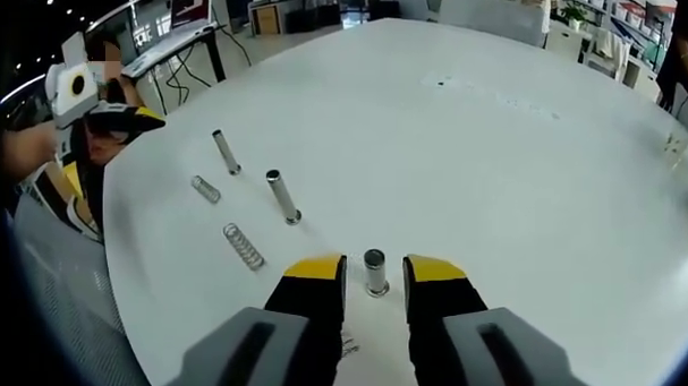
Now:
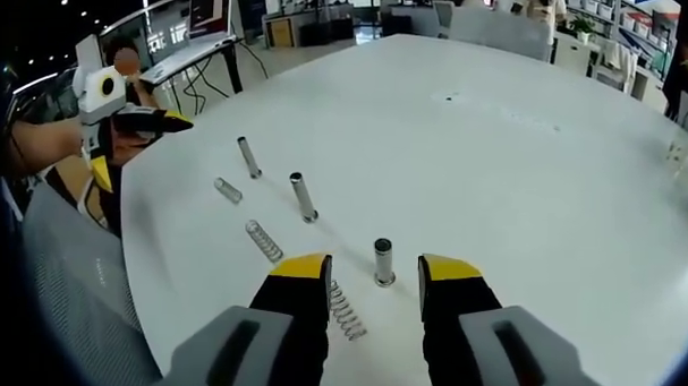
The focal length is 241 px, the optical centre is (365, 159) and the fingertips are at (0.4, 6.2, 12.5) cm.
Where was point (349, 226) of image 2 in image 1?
[334, 227]
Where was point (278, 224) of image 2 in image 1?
[258, 227]
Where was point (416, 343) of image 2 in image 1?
[402, 345]
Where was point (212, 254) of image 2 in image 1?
[191, 261]
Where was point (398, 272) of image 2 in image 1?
[389, 278]
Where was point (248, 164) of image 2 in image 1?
[226, 160]
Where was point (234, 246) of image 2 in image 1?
[213, 251]
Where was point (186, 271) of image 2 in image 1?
[166, 280]
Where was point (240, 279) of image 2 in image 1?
[220, 289]
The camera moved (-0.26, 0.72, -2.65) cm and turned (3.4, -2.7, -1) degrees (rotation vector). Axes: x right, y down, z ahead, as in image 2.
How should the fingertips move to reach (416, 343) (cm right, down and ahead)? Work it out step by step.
Same point in image 1: (402, 345)
Lens distortion: too large to triangulate
Estimated depth ≈ 13.6 cm
Right of the camera ≈ 3.7 cm
Down from the camera ≈ 13.6 cm
Offset = (right, down, depth) − fingertips = (3.7, 13.6, 13.6) − (0.4, 6.2, 12.5) = (3.3, 7.4, 1.1) cm
Would closing now pinch that exact spot? no
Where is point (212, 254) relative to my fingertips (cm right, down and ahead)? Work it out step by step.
Same point in image 1: (191, 261)
Lens distortion: too large to triangulate
Estimated depth ≈ 20.5 cm
Right of the camera ≈ -16.4 cm
Down from the camera ≈ 10.1 cm
Offset = (right, down, depth) − fingertips = (-16.4, 10.1, 20.5) − (0.4, 6.2, 12.5) = (-16.8, 3.9, 8.0) cm
Would closing now pinch that exact spot? no
